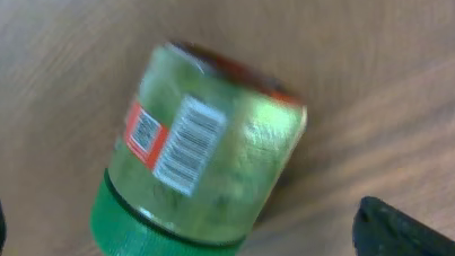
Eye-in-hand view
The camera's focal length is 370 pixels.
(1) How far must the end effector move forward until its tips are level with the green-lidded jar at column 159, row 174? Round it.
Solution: Around 3 centimeters forward.
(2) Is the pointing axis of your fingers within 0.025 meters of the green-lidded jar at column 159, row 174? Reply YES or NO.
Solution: YES
